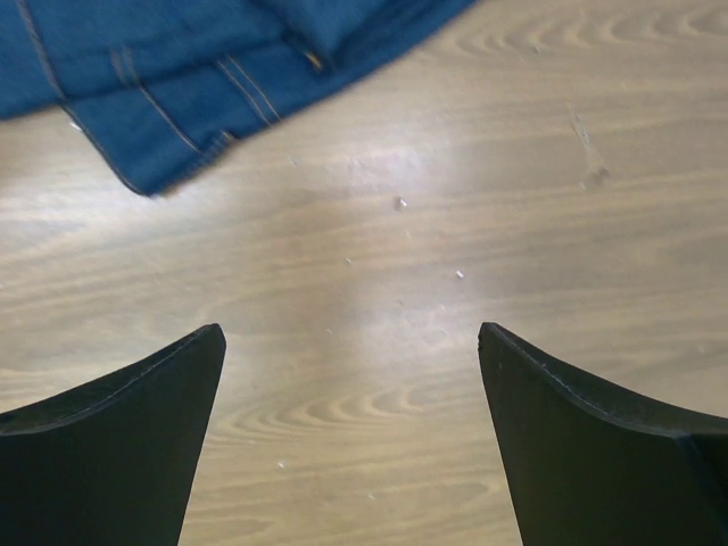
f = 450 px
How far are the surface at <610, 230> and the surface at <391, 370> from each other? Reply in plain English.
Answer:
I'd say 6.6 inches.
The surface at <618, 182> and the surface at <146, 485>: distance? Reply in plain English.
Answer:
roughly 11.7 inches
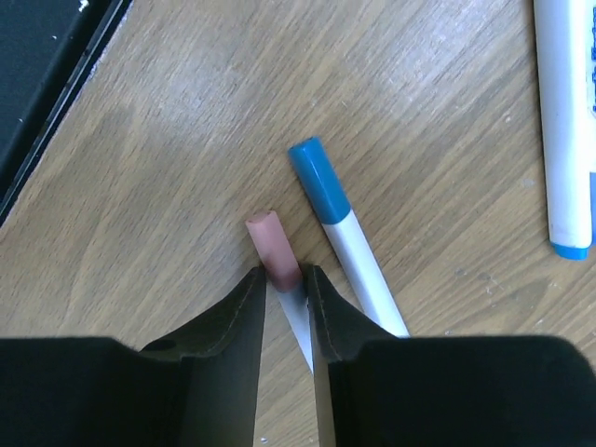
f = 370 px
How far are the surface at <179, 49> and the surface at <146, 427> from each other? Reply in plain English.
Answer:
I'd say 4.7 inches.
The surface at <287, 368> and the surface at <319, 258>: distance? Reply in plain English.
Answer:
roughly 2.3 inches
